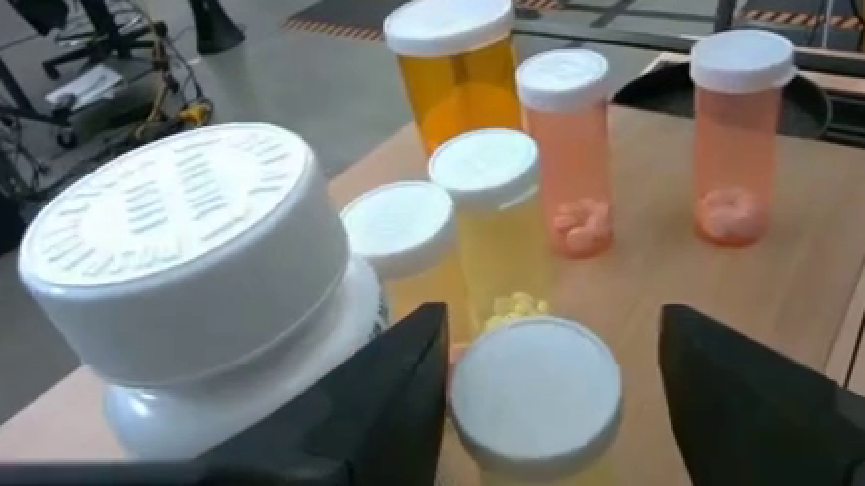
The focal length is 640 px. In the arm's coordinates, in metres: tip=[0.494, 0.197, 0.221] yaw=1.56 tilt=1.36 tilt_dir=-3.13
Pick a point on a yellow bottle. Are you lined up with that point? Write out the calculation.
Yellow bottle: pixel (538, 407)
Spot straight below the gripper: (556, 330)
Gap right in the image ≈ -0.004 m
Gap up in the image ≈ -0.019 m
Image right, in the arm's axes = (cos(yaw), sin(yaw)) = (cos(1.56), sin(1.56)) = (0.011, 1.000)
Image up, in the arm's axes = (-sin(yaw), cos(yaw)) = (-1.000, 0.011)
Move = gap right × image right + gap up × image up = -0.004 × (0.011, 1.000) + (-0.019) × (-1.000, 0.011) = (0.019, -0.004) m
New position = tip + move = (0.494, 0.197) + (0.019, -0.004) = (0.513, 0.193) m
Length of the move = √(0.019² + (-0.004)²) = 0.019 m
Lined up (within 0.02 m)? 0.019 < 0.02, so yes
